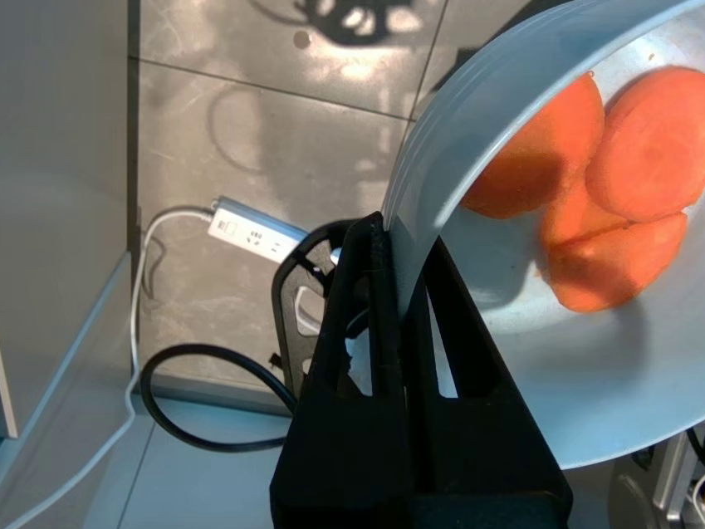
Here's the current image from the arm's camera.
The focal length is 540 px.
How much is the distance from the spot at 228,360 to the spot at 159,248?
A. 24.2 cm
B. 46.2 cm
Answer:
A. 24.2 cm
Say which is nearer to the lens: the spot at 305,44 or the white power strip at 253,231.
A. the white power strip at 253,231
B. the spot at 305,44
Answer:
B. the spot at 305,44
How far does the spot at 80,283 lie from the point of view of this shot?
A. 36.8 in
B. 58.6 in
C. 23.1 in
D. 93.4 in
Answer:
C. 23.1 in
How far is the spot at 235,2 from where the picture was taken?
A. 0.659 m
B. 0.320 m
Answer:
A. 0.659 m
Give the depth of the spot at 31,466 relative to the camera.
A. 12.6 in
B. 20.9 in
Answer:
B. 20.9 in
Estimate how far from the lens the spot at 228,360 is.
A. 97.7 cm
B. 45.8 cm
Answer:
A. 97.7 cm
